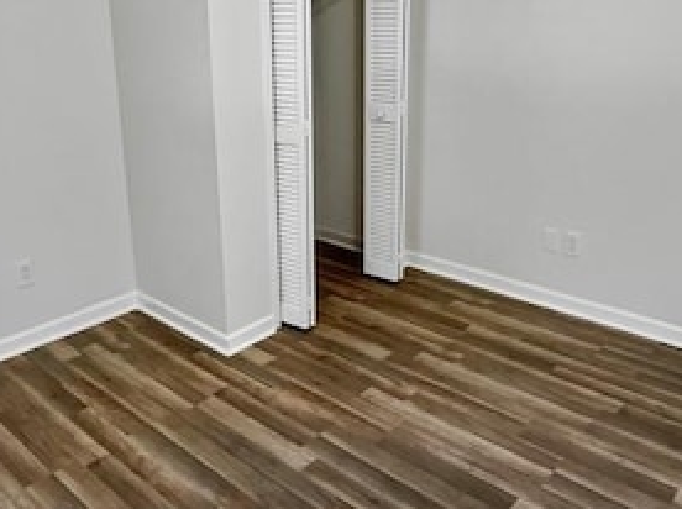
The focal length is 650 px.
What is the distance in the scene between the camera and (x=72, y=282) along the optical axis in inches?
125

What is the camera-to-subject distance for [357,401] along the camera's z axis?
2728 millimetres

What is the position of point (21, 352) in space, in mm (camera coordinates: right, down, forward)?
(-1521, 445, 3037)

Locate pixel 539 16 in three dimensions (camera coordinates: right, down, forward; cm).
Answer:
(96, -117, 309)

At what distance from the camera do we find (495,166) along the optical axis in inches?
137

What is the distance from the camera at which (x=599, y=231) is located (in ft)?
10.6

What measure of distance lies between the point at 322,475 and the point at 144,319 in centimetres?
149

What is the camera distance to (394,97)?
3.42m

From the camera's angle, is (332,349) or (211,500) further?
(332,349)

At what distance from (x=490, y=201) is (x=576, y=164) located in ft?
1.72

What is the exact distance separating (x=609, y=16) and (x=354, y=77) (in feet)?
5.02

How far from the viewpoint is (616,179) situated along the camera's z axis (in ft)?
10.1

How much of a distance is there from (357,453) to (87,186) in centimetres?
181

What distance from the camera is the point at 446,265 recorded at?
3.88 meters

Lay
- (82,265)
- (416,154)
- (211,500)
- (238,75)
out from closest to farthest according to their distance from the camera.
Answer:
(211,500), (238,75), (82,265), (416,154)

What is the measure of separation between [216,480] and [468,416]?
1.00 m

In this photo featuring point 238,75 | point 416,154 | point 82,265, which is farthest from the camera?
point 416,154

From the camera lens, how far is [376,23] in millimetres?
3311

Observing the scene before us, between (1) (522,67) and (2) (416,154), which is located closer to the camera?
(1) (522,67)

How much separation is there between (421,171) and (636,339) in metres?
1.43

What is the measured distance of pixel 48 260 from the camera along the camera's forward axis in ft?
10.0

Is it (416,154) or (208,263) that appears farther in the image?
(416,154)

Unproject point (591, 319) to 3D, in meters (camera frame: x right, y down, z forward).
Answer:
(1.25, 0.31, 3.37)
